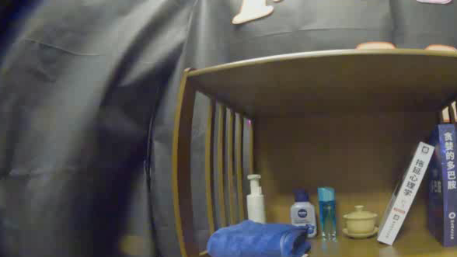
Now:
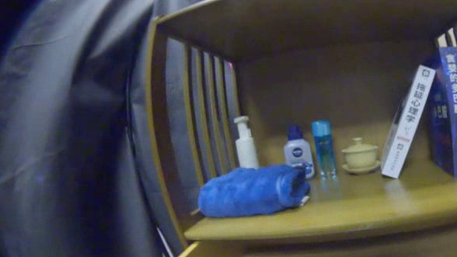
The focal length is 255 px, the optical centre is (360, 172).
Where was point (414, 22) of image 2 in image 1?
[420, 94]
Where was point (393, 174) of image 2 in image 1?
[388, 241]
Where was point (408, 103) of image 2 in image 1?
[406, 178]
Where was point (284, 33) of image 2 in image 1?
[300, 100]
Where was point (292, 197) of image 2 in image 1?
[293, 254]
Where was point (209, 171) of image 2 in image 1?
[220, 218]
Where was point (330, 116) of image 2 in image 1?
[336, 181]
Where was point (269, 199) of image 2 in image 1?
[272, 253]
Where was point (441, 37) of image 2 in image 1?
[445, 110]
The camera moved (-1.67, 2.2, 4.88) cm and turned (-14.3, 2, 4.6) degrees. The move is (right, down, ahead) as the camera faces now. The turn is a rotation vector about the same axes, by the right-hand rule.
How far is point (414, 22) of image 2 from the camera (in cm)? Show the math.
In image 1: (420, 94)
Lens distortion: too large to triangulate
Depth ~ 45.5 cm
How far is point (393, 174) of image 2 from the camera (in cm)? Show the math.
In image 1: (388, 241)
Lens distortion: too large to triangulate
Depth ~ 48.9 cm
